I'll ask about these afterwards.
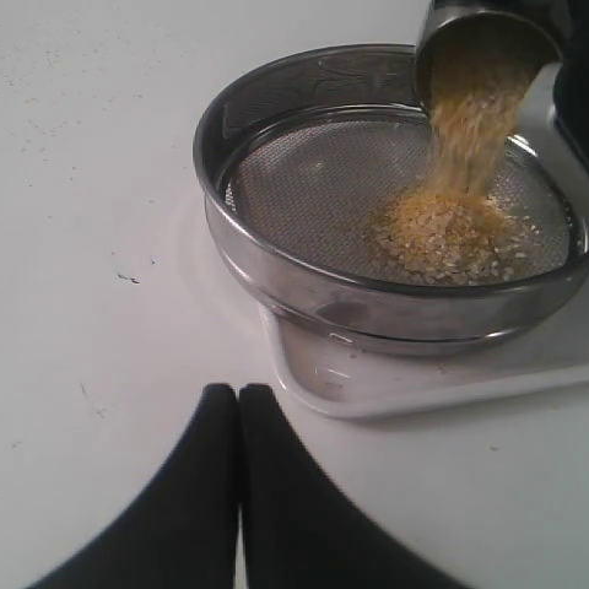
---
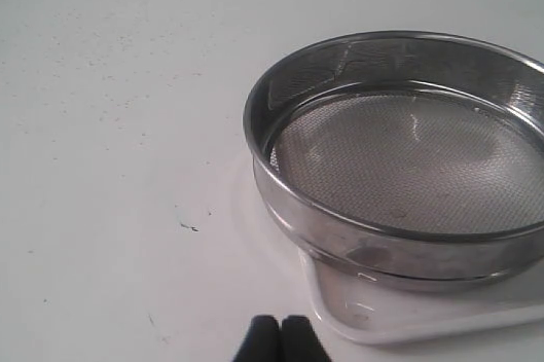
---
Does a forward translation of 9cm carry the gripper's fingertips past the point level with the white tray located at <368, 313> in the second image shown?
no
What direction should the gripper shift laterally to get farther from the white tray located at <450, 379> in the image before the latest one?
left
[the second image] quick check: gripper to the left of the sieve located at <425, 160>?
yes
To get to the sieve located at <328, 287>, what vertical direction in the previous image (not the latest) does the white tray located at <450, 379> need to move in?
up
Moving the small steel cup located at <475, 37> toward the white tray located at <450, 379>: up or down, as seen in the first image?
down
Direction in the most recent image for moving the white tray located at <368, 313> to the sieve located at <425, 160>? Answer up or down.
up
